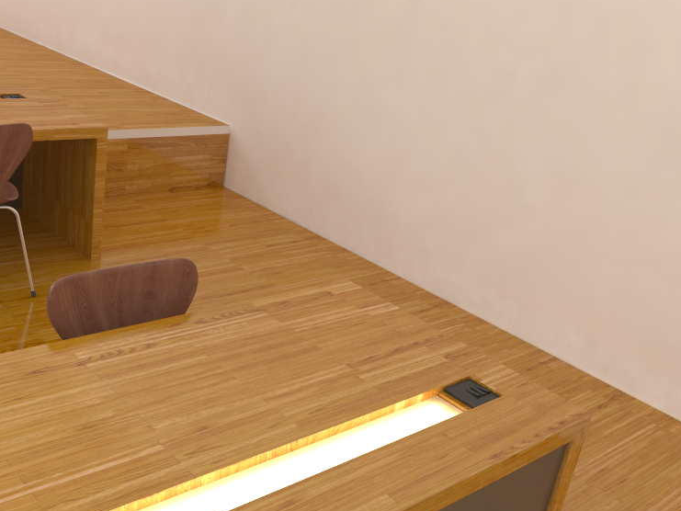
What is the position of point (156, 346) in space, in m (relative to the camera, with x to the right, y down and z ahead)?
(-0.39, 0.19, 1.71)

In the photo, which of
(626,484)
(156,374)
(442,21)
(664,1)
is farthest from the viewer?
(442,21)

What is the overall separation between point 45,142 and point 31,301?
96cm

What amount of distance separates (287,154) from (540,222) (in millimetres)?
1606

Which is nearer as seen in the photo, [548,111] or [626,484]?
[626,484]

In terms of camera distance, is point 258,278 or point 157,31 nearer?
point 258,278

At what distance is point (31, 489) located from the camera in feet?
4.01

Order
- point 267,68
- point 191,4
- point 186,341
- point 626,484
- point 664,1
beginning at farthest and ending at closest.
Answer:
point 191,4
point 267,68
point 664,1
point 626,484
point 186,341

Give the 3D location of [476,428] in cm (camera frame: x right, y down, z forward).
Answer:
(27, 34, 162)

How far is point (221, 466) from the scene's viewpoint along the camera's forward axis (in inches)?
53.6

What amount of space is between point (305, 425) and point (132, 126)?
3.25m

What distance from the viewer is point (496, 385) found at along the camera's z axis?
1.80 metres

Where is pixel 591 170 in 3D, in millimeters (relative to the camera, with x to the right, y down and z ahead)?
(969, -328, 3229)

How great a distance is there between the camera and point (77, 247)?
364 cm

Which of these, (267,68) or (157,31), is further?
(157,31)

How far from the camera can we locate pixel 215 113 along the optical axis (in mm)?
4908

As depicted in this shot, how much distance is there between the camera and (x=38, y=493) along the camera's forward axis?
1217 mm

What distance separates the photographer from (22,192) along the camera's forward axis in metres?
4.00

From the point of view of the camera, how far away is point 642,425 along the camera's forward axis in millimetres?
3012

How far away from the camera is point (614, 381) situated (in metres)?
3.27

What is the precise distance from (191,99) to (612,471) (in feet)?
11.2

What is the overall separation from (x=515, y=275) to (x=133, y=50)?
3238mm

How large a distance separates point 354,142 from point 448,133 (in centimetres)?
59
